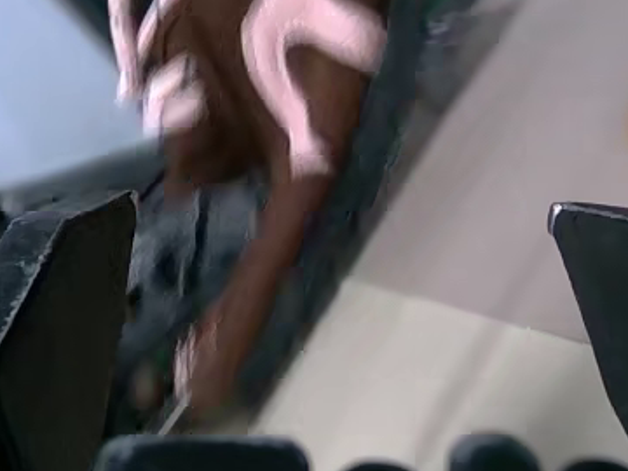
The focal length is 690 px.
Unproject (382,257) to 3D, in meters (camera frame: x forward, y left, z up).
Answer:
(0.518, -0.051, -0.016)

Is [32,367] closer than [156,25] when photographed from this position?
Yes

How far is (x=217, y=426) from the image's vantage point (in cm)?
50.1

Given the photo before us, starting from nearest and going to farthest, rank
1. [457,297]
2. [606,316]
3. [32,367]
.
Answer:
1. [32,367]
2. [606,316]
3. [457,297]

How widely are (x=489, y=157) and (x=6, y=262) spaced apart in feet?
1.59

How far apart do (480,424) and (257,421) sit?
0.560ft

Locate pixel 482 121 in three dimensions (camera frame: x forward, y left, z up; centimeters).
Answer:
(55.6, -13.6, 9.3)

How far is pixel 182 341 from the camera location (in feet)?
1.60

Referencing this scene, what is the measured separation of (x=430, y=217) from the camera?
0.52 m

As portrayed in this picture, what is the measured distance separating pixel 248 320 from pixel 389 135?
0.656ft

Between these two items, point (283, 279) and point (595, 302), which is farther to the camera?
point (283, 279)

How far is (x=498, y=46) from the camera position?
62.0 centimetres

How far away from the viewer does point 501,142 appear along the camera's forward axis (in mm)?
525

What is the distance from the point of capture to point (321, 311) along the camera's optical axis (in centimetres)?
51.8

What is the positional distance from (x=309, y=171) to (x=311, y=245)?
0.193 ft

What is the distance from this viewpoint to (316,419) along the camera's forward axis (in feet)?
1.48

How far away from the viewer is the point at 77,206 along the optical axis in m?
0.08

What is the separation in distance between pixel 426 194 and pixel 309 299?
0.398ft

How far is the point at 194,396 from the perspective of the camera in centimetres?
46.0

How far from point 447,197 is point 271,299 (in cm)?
15.1

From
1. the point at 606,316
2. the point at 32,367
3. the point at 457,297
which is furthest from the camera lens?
the point at 457,297

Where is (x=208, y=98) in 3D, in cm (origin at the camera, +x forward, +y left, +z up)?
(56.6, 8.8, 11.4)

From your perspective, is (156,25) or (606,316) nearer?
(606,316)
